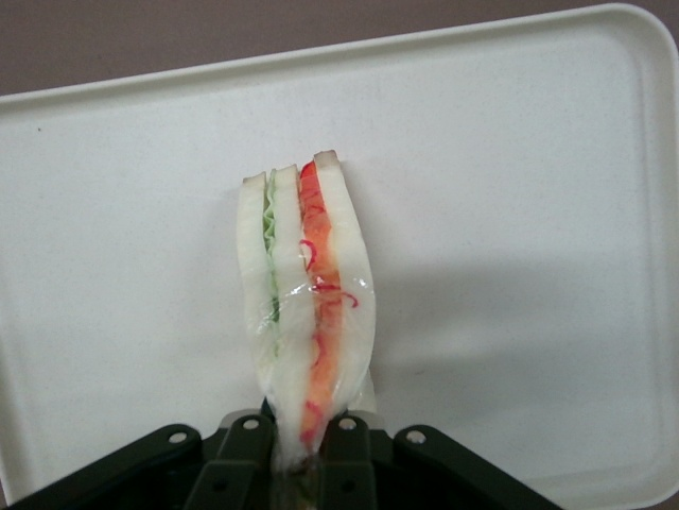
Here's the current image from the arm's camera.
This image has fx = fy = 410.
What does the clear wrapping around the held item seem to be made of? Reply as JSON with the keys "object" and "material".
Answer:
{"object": "clear wrapping", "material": "plastic"}
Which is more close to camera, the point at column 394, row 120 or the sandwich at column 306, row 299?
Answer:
sandwich at column 306, row 299
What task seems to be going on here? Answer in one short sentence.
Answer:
A gripper is picking up or placing a wrapped sandwich over a white tray.
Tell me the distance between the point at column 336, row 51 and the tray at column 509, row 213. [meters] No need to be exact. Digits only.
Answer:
0.12
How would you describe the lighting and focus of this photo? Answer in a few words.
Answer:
Dim lighting, slightly soft focus
